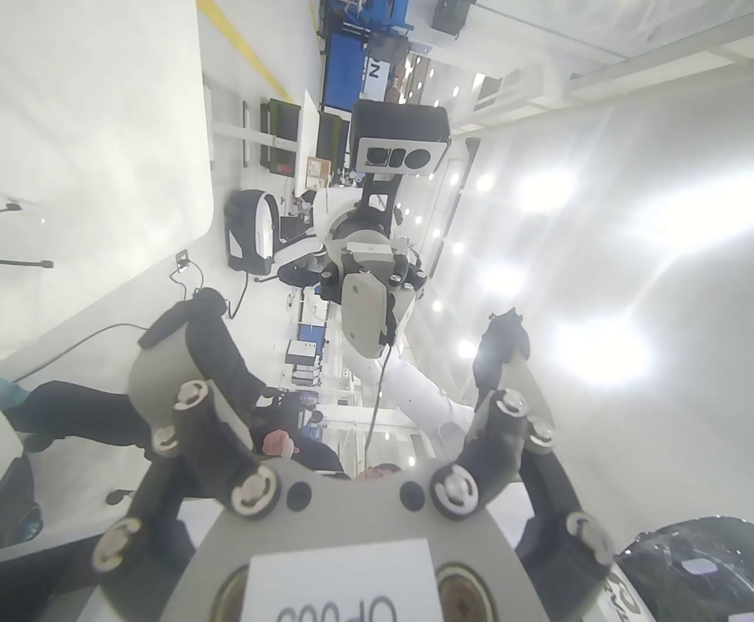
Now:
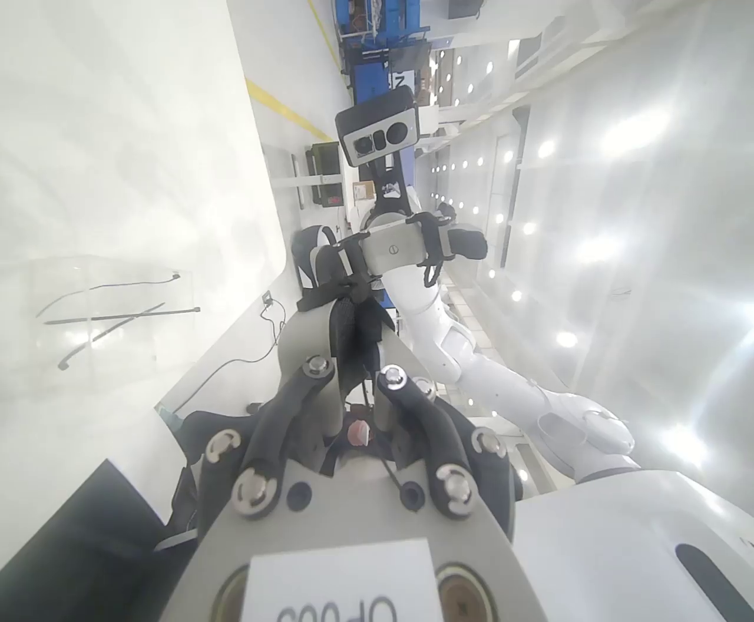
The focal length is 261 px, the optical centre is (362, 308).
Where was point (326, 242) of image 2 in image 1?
[267, 212]
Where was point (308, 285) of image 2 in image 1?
[238, 254]
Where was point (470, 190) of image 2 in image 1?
[417, 199]
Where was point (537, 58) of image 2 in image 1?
[494, 99]
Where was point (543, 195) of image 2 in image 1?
[475, 223]
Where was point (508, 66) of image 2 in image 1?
[470, 97]
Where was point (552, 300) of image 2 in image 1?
[463, 315]
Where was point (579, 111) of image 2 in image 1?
[515, 159]
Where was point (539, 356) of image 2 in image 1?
[444, 361]
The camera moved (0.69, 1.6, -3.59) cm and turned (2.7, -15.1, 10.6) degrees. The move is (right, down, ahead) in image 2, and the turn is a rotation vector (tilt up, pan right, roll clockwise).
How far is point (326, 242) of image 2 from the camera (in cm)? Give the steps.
Same point in image 1: (267, 212)
Lens distortion: small
Corrected for the turn = (267, 212) rotated by (-2.7, 15.1, -10.6) degrees = (327, 243)
Disparity in x = 327 - 326 = 1 px, too small to triangulate
Depth by eye ≈ 238.8 cm
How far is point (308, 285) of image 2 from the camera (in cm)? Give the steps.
Same point in image 1: (238, 254)
Lens distortion: small
Corrected for the turn = (238, 254) rotated by (-2.7, 15.1, -10.6) degrees = (309, 286)
Disparity in x = 309 - 308 = 1 px, too small to triangulate
Depth by eye ≈ 247.6 cm
